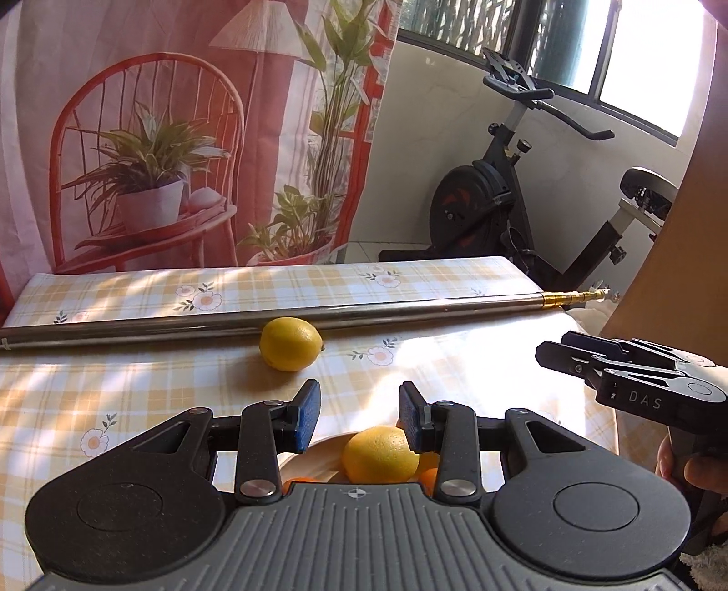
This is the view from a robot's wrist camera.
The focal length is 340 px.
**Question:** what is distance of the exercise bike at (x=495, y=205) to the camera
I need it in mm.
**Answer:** roughly 1123 millimeters

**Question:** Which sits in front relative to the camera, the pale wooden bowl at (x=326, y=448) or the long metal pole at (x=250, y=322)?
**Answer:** the pale wooden bowl

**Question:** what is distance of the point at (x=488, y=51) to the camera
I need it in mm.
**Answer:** roughly 956 millimeters

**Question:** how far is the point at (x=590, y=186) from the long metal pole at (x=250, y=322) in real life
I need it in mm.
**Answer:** roughly 1298 millimeters

